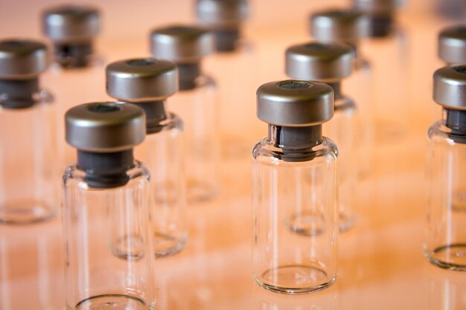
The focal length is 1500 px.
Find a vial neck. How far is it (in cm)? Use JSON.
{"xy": [106, 168], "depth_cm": 25.1}
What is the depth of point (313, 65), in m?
0.283
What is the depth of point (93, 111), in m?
0.252
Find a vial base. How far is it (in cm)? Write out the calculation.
Location: (295, 279)
Edges: (255, 280), (335, 278)
Size in pixels = √((335 - 255)² + (280 - 278)²) = 80 px
Real size ≈ 1.4 cm
Depth = focal length × real size / size in pixels = 1500 × 1.4 / 80 = 26.2 cm
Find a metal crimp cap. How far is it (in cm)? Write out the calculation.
Location: (105, 126)
Edges: (65, 127), (145, 126)
Size in pixels = √((145 - 65)² + (127 - 126)²) = 80 px
Real size ≈ 1.3 cm
Depth = focal length × real size / size in pixels = 1500 × 1.3 / 80 = 24.4 cm
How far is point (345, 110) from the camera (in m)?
0.300
